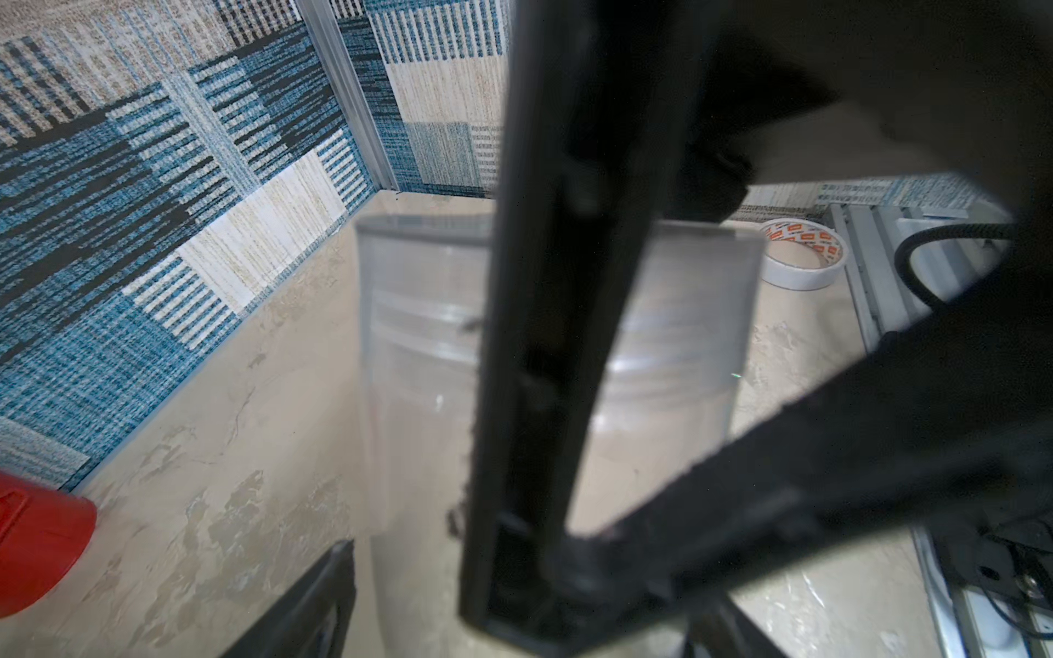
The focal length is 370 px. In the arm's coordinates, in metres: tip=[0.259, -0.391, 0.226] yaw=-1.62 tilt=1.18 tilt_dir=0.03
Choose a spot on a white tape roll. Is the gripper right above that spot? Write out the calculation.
White tape roll: at (791, 277)
Going straight down, the gripper lands at: (565, 605)
Gap right in the image ≈ 0.255 m
Gap up in the image ≈ 0.249 m
Image right, in the arm's axes = (cos(yaw), sin(yaw)) = (cos(-1.62), sin(-1.62)) = (-0.049, -0.999)
Image up, in the arm's axes = (-sin(yaw), cos(yaw)) = (0.999, -0.049)
Move = gap right · image right + gap up · image up = 0.255 · (-0.049, -0.999) + 0.249 · (0.999, -0.049) = (0.236, -0.267) m
New position = tip + move = (0.259, -0.391) + (0.236, -0.267) = (0.495, -0.658) m
Distance to move = √(0.236² + (-0.267)²) = 0.356 m
Lined up (within 0.02 m)? 0.356 ≥ 0.02, so no
